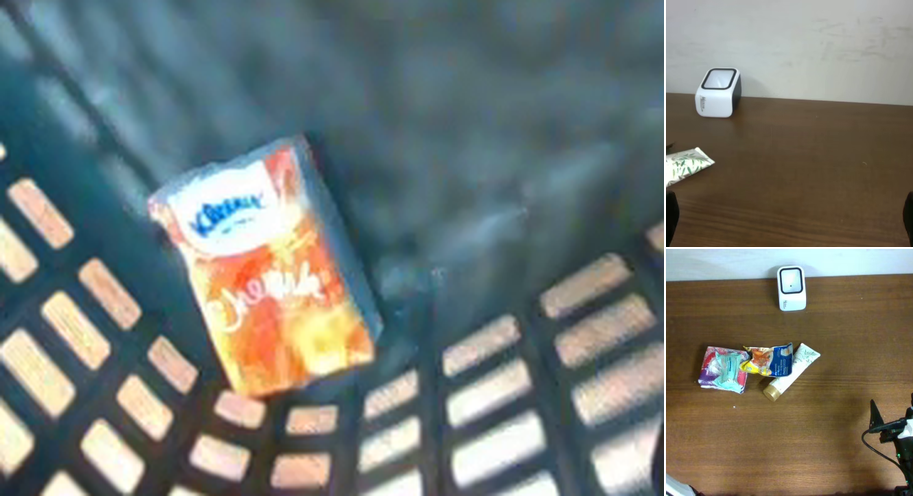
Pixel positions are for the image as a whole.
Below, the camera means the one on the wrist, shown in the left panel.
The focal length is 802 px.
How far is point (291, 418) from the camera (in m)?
0.27
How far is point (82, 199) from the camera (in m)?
0.28
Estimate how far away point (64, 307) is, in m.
0.25
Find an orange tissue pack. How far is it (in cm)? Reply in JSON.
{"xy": [262, 264], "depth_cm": 25.1}
